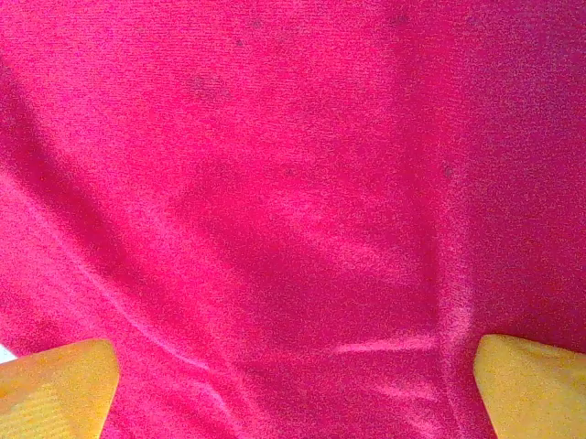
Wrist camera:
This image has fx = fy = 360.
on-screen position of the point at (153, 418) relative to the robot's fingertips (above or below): below
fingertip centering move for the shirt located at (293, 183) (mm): 0 left, then 37 up
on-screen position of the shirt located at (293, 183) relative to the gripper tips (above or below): above
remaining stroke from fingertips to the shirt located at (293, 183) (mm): 27
